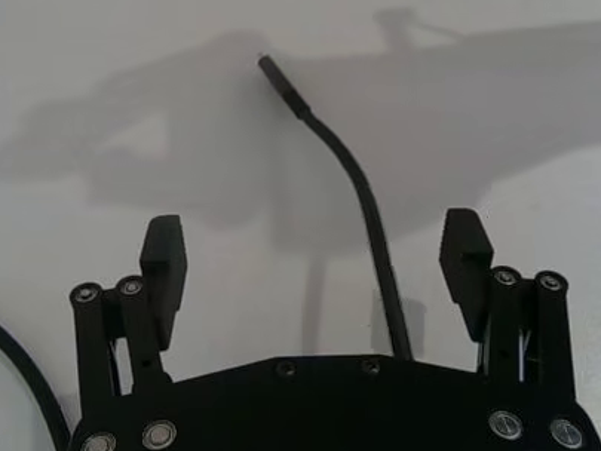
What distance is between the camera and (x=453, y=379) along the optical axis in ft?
0.390

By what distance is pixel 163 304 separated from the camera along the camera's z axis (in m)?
0.155

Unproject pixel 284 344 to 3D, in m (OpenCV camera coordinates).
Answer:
(-0.007, 0.048, 0.237)

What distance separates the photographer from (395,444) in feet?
0.352

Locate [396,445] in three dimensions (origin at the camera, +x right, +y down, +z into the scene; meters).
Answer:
(0.017, 0.040, 0.107)

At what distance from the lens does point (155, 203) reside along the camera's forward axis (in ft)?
0.908

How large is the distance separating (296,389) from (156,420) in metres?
0.027

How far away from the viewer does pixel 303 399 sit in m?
0.115

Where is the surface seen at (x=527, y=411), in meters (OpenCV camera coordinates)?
(0.043, 0.035, 0.113)

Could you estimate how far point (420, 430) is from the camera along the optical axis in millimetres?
109

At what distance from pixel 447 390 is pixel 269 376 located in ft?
0.116

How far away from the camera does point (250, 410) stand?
114 mm

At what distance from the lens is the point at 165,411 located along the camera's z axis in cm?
11.4

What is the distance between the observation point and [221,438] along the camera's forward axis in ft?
0.357
